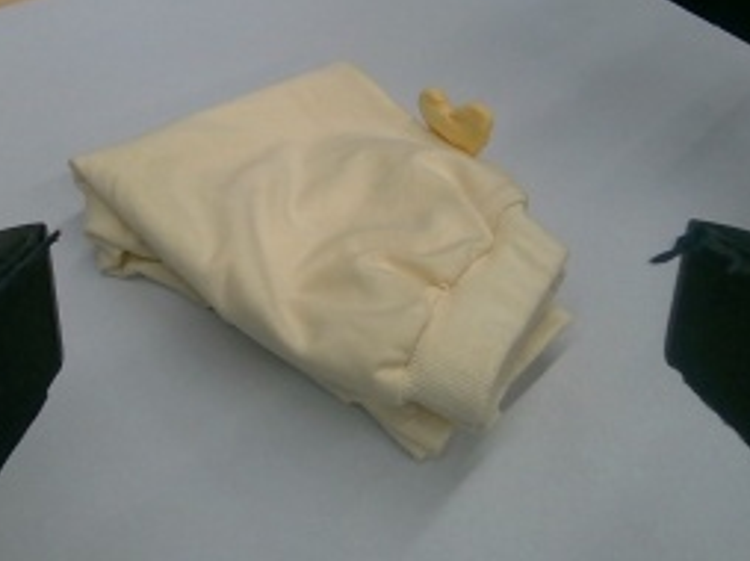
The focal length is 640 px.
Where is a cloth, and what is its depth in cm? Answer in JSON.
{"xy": [293, 205], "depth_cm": 28.3}
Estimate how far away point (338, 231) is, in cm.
27.2
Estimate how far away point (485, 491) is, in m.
0.242
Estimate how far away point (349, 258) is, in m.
0.244
